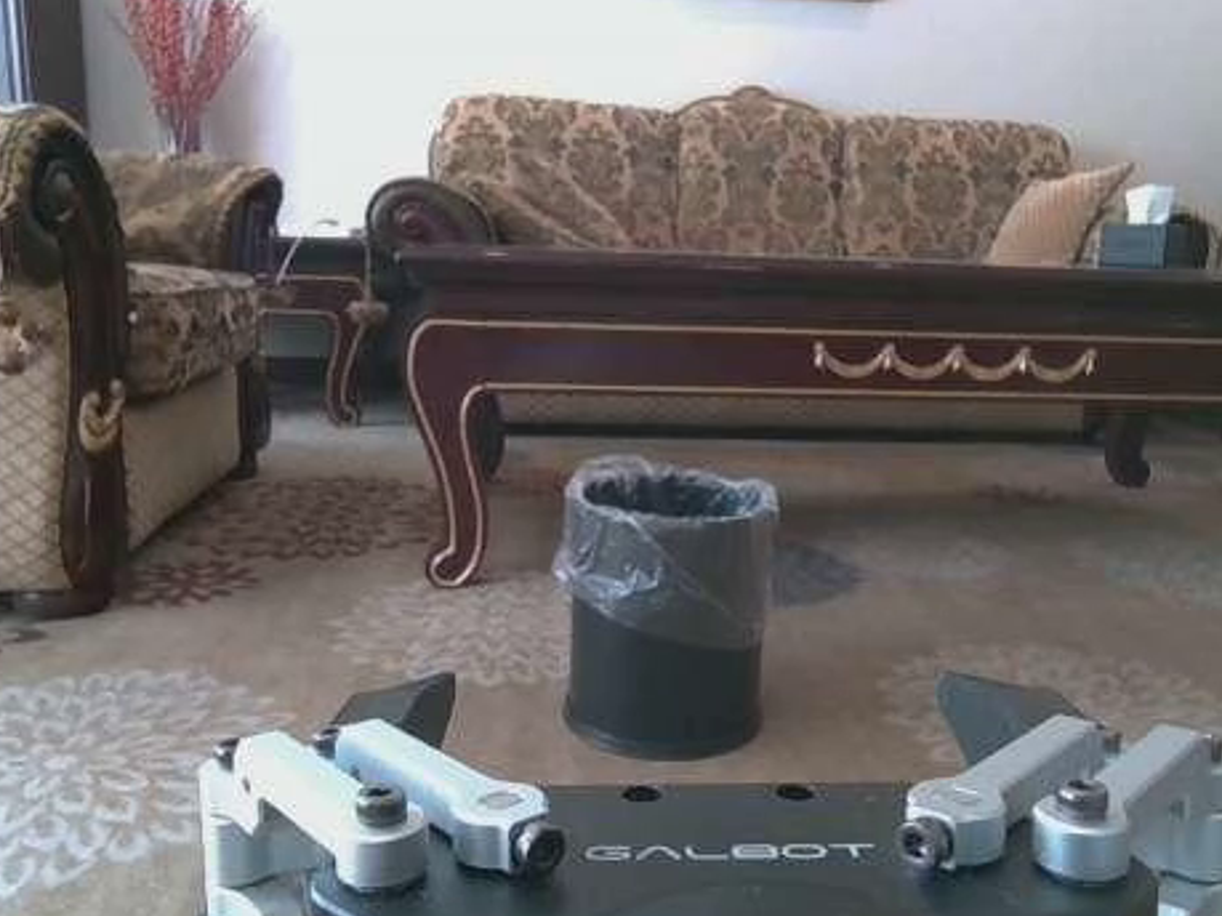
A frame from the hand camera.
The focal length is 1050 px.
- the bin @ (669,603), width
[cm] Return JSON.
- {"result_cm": 21.2}
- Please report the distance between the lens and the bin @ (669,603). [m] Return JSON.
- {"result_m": 1.070}
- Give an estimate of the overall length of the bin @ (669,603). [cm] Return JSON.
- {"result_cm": 34.4}
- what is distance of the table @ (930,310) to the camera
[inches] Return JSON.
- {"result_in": 63.2}
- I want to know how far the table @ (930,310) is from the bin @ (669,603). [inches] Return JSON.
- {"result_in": 30.4}
